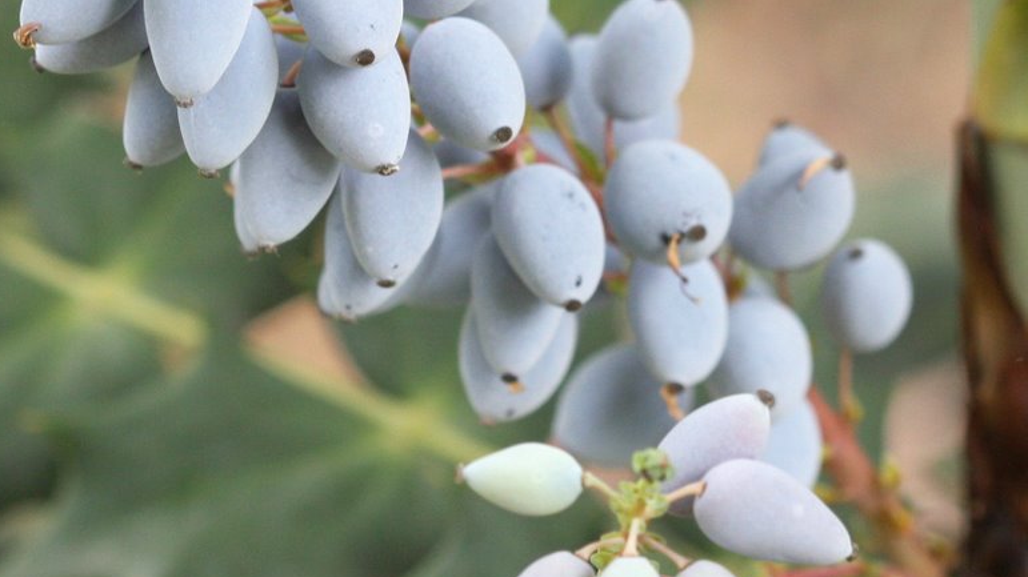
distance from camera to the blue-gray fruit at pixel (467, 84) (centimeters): 19.9
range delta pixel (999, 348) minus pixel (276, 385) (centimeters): -5.0
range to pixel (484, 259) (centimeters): 21.5
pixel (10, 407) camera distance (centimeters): 32.3
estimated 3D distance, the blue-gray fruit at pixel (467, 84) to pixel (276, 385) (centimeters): 12.0
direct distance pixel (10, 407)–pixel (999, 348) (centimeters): 12.9
